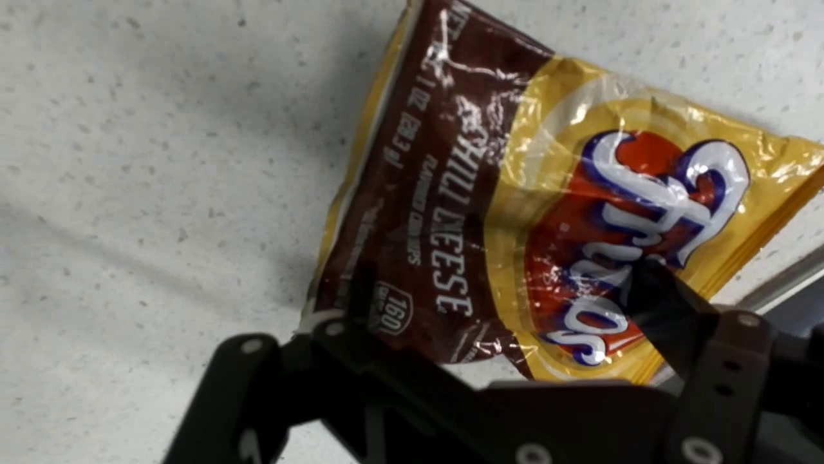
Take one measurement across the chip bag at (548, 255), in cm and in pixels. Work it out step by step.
Physical span ≈ 9.4 cm
Edges: (508, 357), (621, 76)
Span in pixels = √((621 − 508)² + (357 − 76)²) = 303 px
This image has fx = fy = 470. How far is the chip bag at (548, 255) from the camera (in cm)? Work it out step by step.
Depth = focal length × physical span / span in pixels = 470 × 9.4 / 303 = 14.6 cm
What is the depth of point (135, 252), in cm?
17.2
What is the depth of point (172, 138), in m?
0.149
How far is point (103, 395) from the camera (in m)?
0.213
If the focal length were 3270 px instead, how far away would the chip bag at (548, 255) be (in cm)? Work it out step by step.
Depth = focal length × physical span / span in pixels = 3270 × 9.4 / 303 = 101.4 cm
